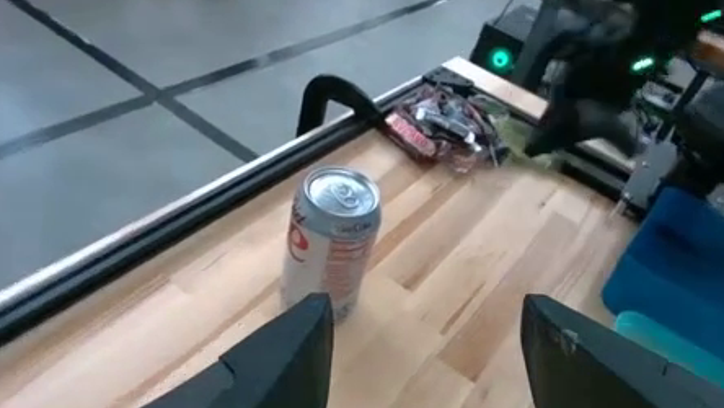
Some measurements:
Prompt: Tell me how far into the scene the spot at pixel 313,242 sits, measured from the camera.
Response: 0.37 m.

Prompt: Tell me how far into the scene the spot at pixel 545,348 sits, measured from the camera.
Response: 0.09 m.

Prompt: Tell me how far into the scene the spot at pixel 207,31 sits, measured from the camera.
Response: 2.79 m.

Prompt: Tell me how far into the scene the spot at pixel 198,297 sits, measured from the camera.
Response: 0.43 m.

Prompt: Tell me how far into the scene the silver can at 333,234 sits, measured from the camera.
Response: 0.36 m.

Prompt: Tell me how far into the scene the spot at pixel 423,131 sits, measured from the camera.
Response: 0.66 m.

